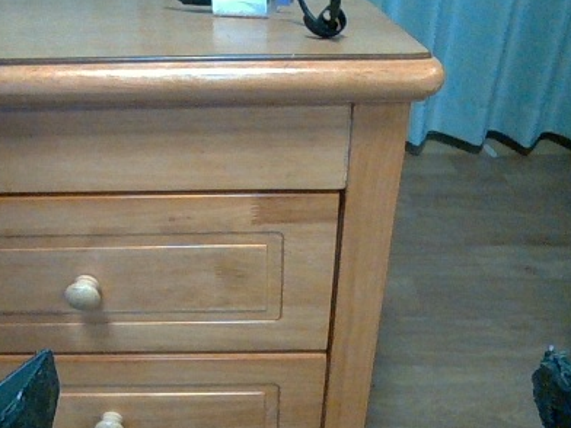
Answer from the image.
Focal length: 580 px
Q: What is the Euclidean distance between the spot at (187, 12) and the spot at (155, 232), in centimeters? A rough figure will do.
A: Best guess: 19 cm.
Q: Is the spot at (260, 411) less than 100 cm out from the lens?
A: Yes
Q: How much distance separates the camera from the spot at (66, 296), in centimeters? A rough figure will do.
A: 42 cm, roughly.
